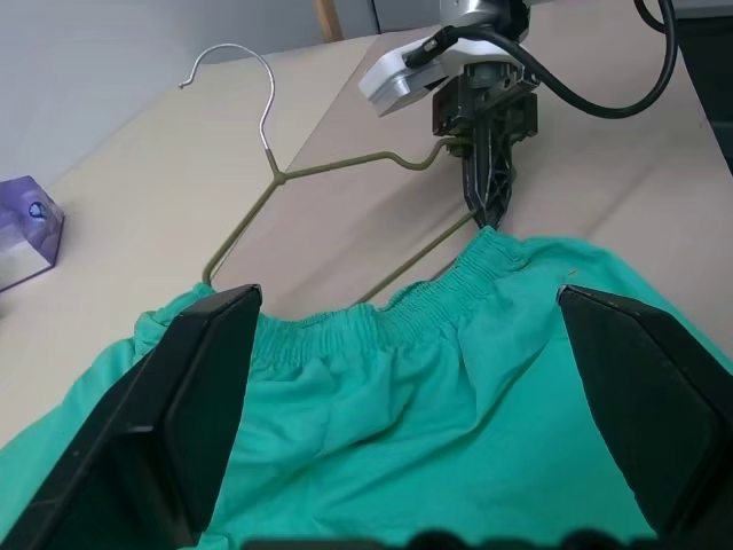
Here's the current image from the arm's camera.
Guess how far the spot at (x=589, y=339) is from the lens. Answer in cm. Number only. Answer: 9.1
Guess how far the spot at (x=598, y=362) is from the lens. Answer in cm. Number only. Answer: 8.7
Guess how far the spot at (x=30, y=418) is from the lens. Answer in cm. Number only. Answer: 32.1
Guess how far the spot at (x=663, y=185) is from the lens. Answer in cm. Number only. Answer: 30.9
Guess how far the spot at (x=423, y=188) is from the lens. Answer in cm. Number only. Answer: 37.8
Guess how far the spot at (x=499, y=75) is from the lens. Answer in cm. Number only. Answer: 28.4
